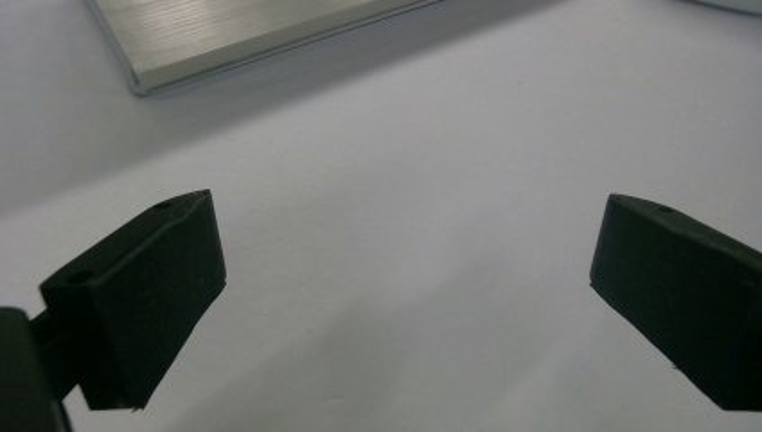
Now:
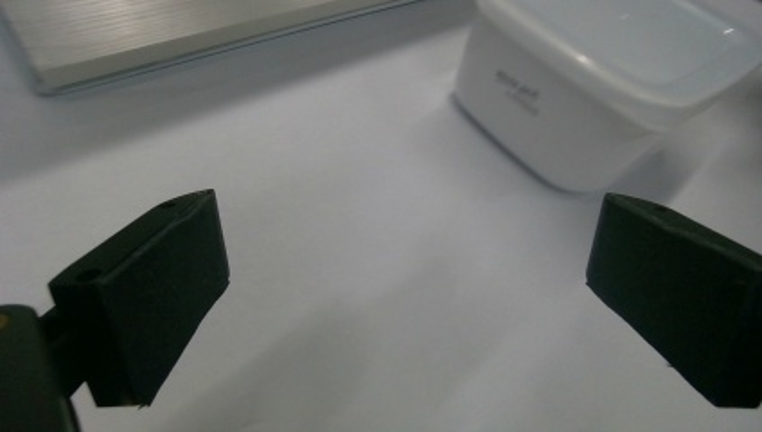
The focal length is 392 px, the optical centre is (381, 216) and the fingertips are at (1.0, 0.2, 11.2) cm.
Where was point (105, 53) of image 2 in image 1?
[190, 54]
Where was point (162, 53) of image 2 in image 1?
[238, 52]
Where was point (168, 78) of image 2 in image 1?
[243, 76]
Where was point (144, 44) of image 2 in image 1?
[223, 44]
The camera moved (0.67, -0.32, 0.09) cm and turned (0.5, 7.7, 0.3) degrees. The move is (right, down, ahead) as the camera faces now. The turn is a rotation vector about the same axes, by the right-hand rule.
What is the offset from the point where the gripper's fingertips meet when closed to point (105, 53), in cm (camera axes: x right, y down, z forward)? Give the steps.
In image 1: (190, 54)
Lens distortion: small
Corrected for the turn = (190, 54) rotated by (-0.5, -7.7, -0.3) degrees = (120, 46)
Parallax in x = 120 - 105 = 15 px
Pixels from centre = 120 - 381 = -261 px
Depth = (focal length × move right - pixels from centre × move ahead) / parallax = (392 × 0.67 - (-261) × 0.09) / 15 = (262.64 - (-23.49)) / 15 = 286.13 / 15 = 19.1 cm
Right of the camera ≈ -13.6 cm
Down from the camera ≈ -8.1 cm
Offset = (right, down, depth) - fingertips = (-13.6, -8.1, 19.1) - (1.0, 0.2, 11.2) = (-14.6, -8.3, 7.9) cm
Between the fingers? no
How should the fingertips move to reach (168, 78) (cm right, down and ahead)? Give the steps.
In image 1: (243, 76)
Lens distortion: small, but the point shifts too little to triangulate reliably
Estimated depth ≈ 20.4 cm
Right of the camera ≈ -11.2 cm
Down from the camera ≈ -7.3 cm
Offset = (right, down, depth) - fingertips = (-11.2, -7.3, 20.4) - (1.0, 0.2, 11.2) = (-12.2, -7.5, 9.2) cm
Between the fingers? no
